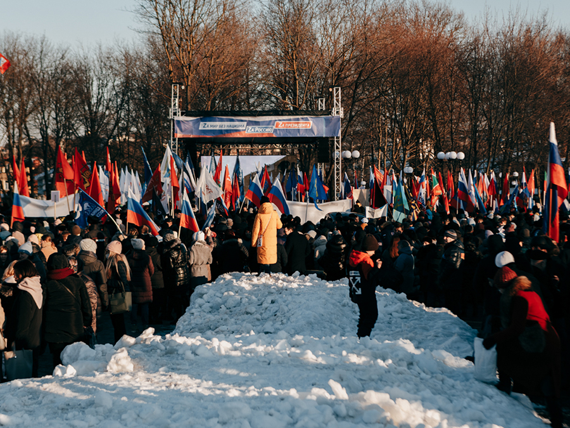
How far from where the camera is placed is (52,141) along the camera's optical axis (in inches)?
1932

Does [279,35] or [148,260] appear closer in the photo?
[148,260]

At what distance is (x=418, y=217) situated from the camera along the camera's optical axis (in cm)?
2066

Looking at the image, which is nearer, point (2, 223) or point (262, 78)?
point (2, 223)

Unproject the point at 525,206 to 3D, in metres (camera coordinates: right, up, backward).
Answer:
(9.84, 0.31, -25.80)

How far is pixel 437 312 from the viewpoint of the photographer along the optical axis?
11.1 metres

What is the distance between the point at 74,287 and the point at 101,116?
141 feet

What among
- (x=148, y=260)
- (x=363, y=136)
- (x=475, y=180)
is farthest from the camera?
(x=363, y=136)

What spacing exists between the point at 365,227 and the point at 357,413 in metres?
9.87

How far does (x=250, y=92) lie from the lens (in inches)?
1739

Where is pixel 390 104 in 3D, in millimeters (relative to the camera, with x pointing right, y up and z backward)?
(6896, 7133, -41073)

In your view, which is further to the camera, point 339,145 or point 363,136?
point 363,136

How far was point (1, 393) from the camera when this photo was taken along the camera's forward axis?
19.2 ft

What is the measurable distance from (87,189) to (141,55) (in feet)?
102

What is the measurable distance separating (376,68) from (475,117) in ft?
22.0

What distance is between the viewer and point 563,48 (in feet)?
143

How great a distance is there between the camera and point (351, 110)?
38800mm

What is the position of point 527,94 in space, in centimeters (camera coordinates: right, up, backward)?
(1448, 714, -3768)

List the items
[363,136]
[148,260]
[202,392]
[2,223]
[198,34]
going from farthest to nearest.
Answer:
[363,136] > [198,34] > [2,223] > [148,260] > [202,392]

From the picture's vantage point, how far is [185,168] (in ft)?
61.0

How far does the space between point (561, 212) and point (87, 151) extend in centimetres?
3588

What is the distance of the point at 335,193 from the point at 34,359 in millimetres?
20647

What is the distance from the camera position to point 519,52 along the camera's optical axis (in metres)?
37.4
